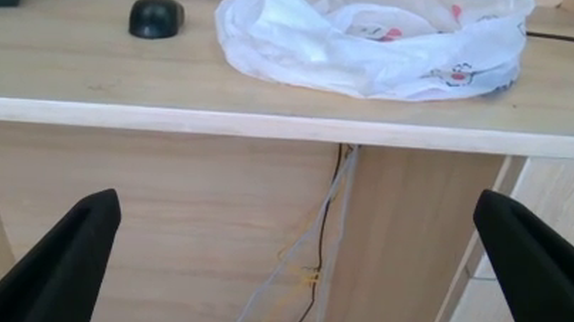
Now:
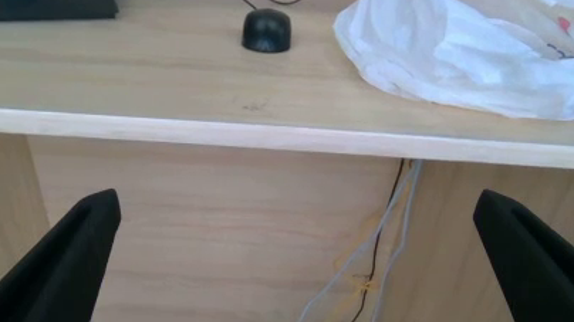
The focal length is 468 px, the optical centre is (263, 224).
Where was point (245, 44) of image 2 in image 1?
[131, 31]
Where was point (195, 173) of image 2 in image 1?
[136, 164]
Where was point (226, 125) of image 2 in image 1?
[59, 101]
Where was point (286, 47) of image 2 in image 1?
[172, 33]
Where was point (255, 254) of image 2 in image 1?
[202, 245]
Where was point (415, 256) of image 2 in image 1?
[351, 247]
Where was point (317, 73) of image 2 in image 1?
[189, 56]
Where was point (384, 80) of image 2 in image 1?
[244, 62]
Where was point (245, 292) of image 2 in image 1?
[196, 284]
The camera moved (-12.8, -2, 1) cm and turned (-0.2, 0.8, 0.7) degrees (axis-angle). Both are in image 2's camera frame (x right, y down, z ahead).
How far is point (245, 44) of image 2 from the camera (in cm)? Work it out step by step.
Match in image 1: (131, 31)
Lens distortion: small
Without the rotation = (131, 31) rotated by (0.2, -0.8, -0.7) degrees = (121, 30)
Shift in x = 121 - 245 = -124 px
Pixels from centre = 121 - 263 = -142 px
Depth = (focal length * move right - pixels from centre * move ahead) / shift = (468 * (-12.8) - (-142) * 1) / (-124) = (-5990.4 - (-142)) / (-124) = -5848.4 / (-124) = 47.2 cm
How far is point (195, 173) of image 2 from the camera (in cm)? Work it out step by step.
Match in image 1: (136, 164)
Lens distortion: small
Without the rotation = (136, 164) rotated by (0.2, -0.8, -0.7) degrees = (128, 164)
Shift in x = 128 - 195 = -67 px
Pixels from centre = 128 - 263 = -135 px
Depth = (focal length * move right - pixels from centre * move ahead) / shift = (468 * (-12.8) - (-135) * 1) / (-67) = (-5990.4 - (-135)) / (-67) = -5855.4 / (-67) = 87.4 cm
